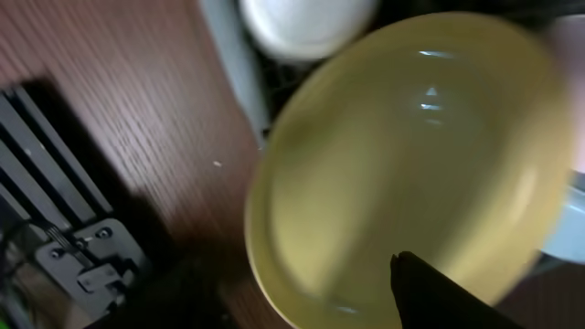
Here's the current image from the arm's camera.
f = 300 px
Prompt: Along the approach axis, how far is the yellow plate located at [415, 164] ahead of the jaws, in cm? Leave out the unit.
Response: 9.2

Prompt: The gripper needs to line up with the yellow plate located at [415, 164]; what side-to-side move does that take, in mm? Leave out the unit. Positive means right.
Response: 74

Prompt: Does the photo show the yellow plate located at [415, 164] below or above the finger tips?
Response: above

